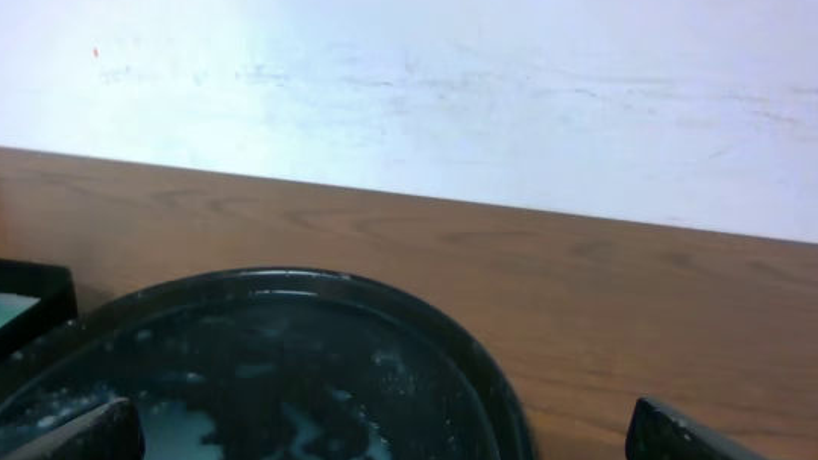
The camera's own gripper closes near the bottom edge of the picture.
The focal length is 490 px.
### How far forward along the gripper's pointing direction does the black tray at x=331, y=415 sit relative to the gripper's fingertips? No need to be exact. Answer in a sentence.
The along-axis distance from the fingertips to the black tray at x=331, y=415 works out to 0.17 m.

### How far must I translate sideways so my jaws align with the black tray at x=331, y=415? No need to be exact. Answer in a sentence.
The lateral move that lines the hand up with the black tray at x=331, y=415 is 0.03 m to the left.

